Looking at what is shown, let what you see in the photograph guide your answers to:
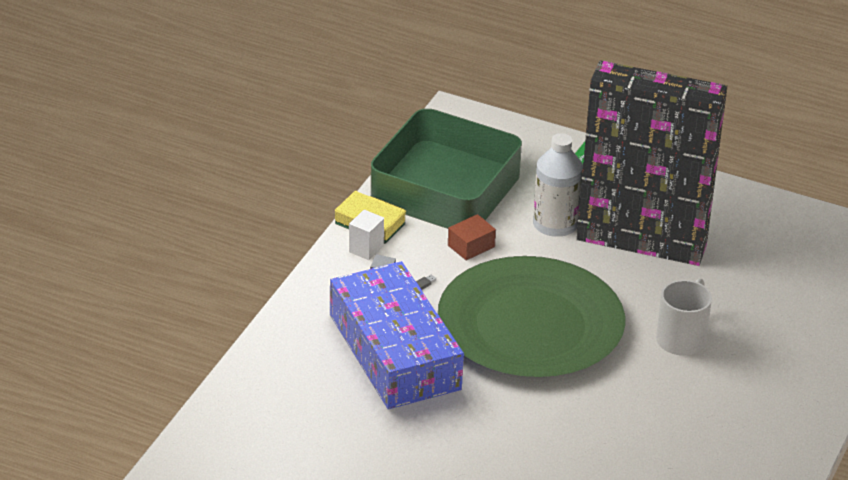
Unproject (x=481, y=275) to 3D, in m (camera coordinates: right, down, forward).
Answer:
(0.084, 0.052, 3.552)

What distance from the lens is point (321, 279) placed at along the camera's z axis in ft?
11.67

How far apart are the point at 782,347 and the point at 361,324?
1.980 feet

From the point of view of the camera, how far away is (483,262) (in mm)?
3568

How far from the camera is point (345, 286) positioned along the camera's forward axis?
11.286 ft

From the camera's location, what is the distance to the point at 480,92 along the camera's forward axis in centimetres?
524.3

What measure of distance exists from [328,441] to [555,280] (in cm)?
46.8

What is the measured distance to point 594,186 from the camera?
357.8 cm

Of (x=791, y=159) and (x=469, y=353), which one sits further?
(x=791, y=159)

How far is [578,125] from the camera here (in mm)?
5158

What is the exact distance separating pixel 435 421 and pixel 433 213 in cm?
43.7

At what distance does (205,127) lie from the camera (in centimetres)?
511.2

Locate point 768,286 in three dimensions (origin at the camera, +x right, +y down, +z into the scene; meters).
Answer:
(0.504, 0.068, 3.577)

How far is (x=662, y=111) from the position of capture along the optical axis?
346.4 centimetres

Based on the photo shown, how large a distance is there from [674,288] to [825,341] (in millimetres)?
232

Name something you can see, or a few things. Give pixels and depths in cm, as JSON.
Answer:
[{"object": "block", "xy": [366, 235], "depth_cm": 357.0}, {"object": "box", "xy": [396, 335], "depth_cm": 336.0}]

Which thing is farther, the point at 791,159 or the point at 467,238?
the point at 791,159

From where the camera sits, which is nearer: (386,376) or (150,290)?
(386,376)
